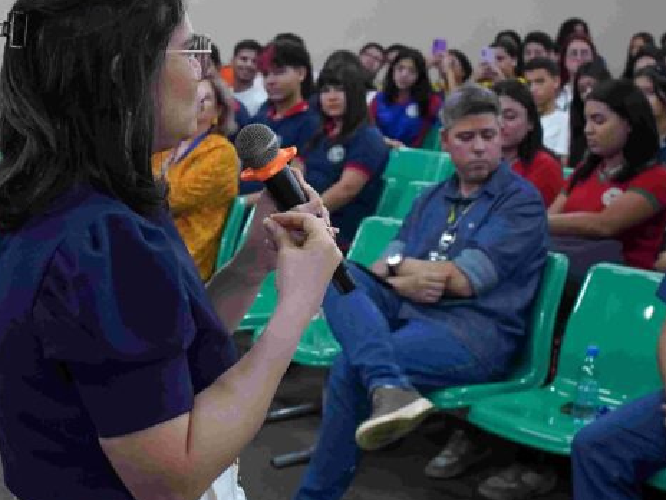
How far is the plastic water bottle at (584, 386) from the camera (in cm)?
343.2
